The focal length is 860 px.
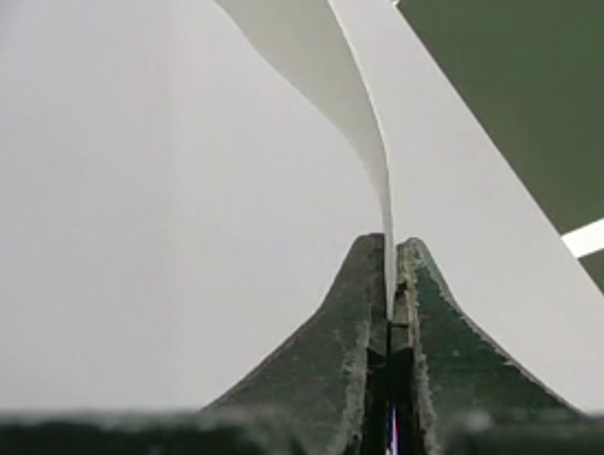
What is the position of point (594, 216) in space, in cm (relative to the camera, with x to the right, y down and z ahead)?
(37.2, -1.4, 106.5)

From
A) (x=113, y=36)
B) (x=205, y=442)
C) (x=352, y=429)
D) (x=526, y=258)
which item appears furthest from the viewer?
(x=526, y=258)

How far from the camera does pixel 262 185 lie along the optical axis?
817mm

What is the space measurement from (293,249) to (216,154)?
0.113 m

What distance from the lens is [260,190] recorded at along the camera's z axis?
81.7 centimetres

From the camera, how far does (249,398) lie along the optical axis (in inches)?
3.35

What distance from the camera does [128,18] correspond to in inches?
32.32

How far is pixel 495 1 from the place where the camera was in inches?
43.20

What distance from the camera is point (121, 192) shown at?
783 mm

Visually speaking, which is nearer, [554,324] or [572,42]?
[554,324]

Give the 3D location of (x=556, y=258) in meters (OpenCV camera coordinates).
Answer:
(0.267, 0.032, 0.883)

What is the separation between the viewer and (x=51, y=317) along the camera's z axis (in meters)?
0.746

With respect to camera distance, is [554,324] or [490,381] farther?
[554,324]

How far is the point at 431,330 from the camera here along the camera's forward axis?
0.101 metres

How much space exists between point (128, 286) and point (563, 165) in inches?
22.92

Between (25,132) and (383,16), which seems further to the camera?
(383,16)

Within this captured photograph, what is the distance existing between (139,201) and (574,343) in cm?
45.1

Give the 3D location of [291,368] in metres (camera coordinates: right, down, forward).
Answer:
(-0.001, 0.014, 0.092)

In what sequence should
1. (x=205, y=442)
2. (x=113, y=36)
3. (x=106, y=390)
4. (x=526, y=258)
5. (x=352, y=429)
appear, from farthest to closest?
(x=526, y=258)
(x=113, y=36)
(x=106, y=390)
(x=352, y=429)
(x=205, y=442)

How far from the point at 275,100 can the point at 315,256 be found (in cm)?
15.8

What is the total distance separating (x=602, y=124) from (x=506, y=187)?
294 millimetres

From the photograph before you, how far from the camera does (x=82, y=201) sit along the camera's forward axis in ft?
2.535

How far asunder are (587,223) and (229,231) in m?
0.500
